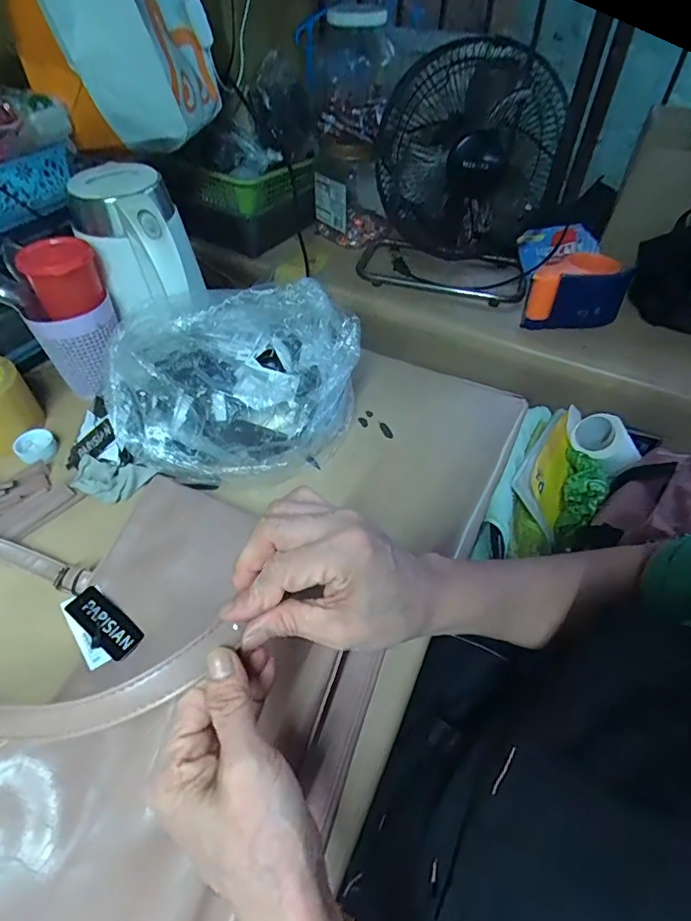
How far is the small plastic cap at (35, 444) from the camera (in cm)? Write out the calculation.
Edges: (12, 446), (58, 446)
Real span: about 5.3 cm
Apparent span = 58 - 12 = 46 px
Focal length: about 490 px
Depth = focal length * real span / apparent span = 490 * 5.3 / 46 = 56.5 cm
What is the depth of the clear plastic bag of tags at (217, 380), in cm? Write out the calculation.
Edges: (103, 392), (353, 392)
Real span: about 27.7 cm
Apparent span = 353 - 103 = 250 px
Depth = focal length * real span / apparent span = 490 * 27.7 / 250 = 54.3 cm
